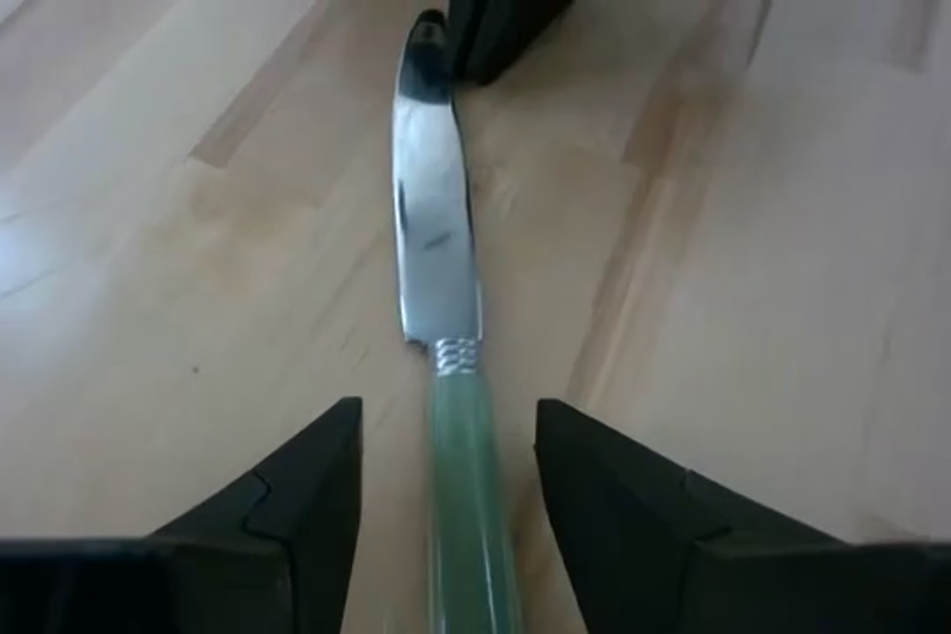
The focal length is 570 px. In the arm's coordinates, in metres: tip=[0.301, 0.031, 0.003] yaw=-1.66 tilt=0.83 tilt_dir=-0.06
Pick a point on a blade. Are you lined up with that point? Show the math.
Blade: pixel (439, 287)
Going straight down, the gripper lands at: (450, 434)
Offset right in the picture ≈ -0.001 m
Offset up in the picture ≈ 0.034 m
Picture right, in the arm's axes = (cos(yaw), sin(yaw)) = (cos(-1.66), sin(-1.66)) = (-0.089, -0.996)
Picture up, in the arm's axes = (-sin(yaw), cos(yaw)) = (0.996, -0.089)
Move = offset right × picture right + offset up × picture up = -0.001 × (-0.089, -0.996) + 0.034 × (0.996, -0.089) = (0.034, -0.002) m
Target = tip + move = (0.301, 0.031) + (0.034, -0.002) = (0.335, 0.029) m
Length of the move = √(0.034² + (-0.002)²) = 0.034 m
Lined up (within 0.02 m)? 0.034 ≥ 0.02, so no
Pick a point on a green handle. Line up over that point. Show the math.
Green handle: pixel (474, 596)
Going straight down, the gripper lands at: (450, 434)
Offset right in the picture ≈ 0.003 m
Offset up in the picture ≈ -0.030 m
Picture right, in the arm's axes = (cos(yaw), sin(yaw)) = (cos(-1.66), sin(-1.66)) = (-0.089, -0.996)
Picture up, in the arm's axes = (-sin(yaw), cos(yaw)) = (0.996, -0.089)
Move = offset right × picture right + offset up × picture up = 0.003 × (-0.089, -0.996) + (-0.030) × (0.996, -0.089) = (-0.030, 0.000) m
Target = tip + move = (0.301, 0.031) + (-0.030, 0.000) = (0.271, 0.031) m
Length of the move = √((-0.030)² + 0.000²) = 0.030 m
Lined up to begin with (within 0.02 m)? 0.030 ≥ 0.02, so no
